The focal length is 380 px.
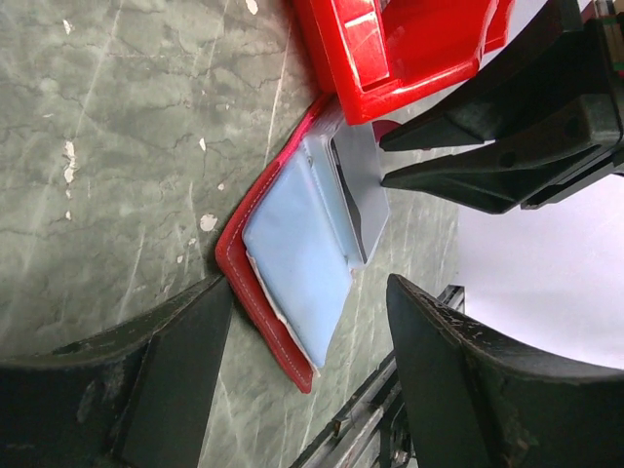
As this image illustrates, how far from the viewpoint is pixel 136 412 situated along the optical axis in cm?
7.3

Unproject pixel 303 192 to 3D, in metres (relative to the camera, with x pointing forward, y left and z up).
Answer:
(0.183, 0.003, 0.021)

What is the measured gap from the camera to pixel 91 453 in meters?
0.063

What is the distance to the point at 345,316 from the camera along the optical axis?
0.821 feet

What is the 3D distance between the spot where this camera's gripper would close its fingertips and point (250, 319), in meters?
0.037

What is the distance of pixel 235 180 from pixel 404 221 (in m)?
0.226

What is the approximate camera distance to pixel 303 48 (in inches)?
7.68

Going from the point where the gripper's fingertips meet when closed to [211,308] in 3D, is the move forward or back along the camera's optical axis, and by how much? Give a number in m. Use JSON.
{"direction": "back", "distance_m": 0.026}

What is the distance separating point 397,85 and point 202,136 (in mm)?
95

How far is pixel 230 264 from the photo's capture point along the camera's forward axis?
142 millimetres

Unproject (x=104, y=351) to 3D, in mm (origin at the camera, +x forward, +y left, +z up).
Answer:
(76, 41, -23)

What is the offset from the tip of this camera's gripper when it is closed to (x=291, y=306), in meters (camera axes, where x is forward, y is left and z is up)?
(0.024, 0.010, -0.013)

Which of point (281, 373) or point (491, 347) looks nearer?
point (491, 347)

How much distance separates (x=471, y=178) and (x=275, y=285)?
138 mm

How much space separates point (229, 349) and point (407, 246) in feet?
0.788

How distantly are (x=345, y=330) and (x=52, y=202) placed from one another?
7.52 inches

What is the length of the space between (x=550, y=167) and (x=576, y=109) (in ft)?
0.125

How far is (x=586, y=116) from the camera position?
0.155 m

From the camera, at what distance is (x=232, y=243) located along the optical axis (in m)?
0.142

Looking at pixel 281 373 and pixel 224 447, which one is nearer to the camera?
pixel 224 447

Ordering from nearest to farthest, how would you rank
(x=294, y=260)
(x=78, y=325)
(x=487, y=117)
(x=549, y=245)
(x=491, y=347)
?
1. (x=491, y=347)
2. (x=78, y=325)
3. (x=294, y=260)
4. (x=487, y=117)
5. (x=549, y=245)

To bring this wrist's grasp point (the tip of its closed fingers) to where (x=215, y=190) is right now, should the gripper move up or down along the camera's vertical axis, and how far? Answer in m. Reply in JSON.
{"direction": "up", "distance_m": 0.036}

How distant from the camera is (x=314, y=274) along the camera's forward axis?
0.193 m

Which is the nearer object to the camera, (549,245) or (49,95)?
(49,95)

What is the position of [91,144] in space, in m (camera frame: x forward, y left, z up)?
(0.105, 0.061, 0.025)

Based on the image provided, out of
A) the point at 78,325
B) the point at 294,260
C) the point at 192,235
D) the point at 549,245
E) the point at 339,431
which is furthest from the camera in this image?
the point at 549,245

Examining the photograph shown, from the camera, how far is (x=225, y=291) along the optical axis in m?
0.142
